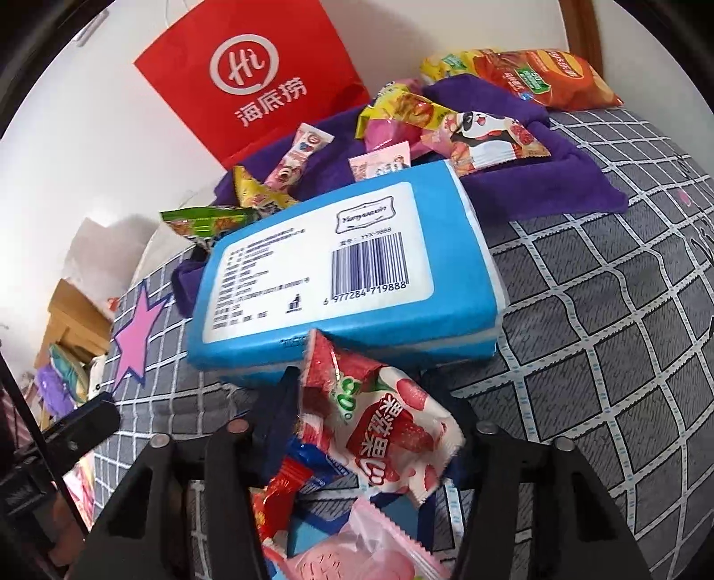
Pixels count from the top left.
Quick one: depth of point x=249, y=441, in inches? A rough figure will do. The depth is 3 in.
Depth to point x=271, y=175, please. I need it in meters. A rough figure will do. I'd estimate 0.25 m.
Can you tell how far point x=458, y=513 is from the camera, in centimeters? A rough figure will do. Point x=458, y=513 sits about 9 cm away.
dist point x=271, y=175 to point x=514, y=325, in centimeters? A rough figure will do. Around 25 cm.
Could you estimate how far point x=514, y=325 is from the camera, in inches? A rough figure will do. About 5 in from the camera.
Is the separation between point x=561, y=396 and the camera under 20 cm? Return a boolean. true
